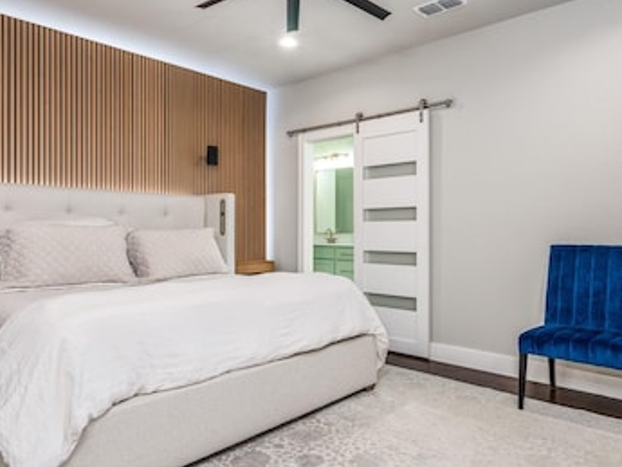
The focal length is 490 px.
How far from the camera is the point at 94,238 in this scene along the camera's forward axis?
11.4 ft

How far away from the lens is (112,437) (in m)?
2.00

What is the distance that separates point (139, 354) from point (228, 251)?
2676mm

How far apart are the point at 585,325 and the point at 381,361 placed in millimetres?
1356

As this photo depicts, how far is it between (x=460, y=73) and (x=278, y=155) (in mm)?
2313

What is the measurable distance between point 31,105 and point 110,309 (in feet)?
8.36

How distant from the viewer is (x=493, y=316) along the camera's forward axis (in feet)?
12.5

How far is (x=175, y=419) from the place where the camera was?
221 cm

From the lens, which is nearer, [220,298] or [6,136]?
[220,298]

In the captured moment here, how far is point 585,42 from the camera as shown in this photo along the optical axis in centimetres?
333

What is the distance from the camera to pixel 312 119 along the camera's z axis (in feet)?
17.2

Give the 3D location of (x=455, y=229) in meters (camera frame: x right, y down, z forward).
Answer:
(1.23, -0.03, 4.06)

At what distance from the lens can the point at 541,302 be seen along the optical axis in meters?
3.54

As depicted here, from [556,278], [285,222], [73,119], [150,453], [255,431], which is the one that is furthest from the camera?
[285,222]

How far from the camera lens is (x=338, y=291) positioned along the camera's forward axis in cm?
315

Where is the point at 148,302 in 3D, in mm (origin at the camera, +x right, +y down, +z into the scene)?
(-731, 311, 2281)

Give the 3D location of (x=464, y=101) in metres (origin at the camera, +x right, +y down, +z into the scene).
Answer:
(1.29, -1.10, 4.00)

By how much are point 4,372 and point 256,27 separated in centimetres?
306

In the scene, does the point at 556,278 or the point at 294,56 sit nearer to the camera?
the point at 556,278

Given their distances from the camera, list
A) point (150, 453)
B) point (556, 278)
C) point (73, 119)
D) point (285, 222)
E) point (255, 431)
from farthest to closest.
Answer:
point (285, 222), point (73, 119), point (556, 278), point (255, 431), point (150, 453)

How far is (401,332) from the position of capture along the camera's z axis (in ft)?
14.6

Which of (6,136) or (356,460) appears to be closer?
(356,460)

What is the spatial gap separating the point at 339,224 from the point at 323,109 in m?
1.72
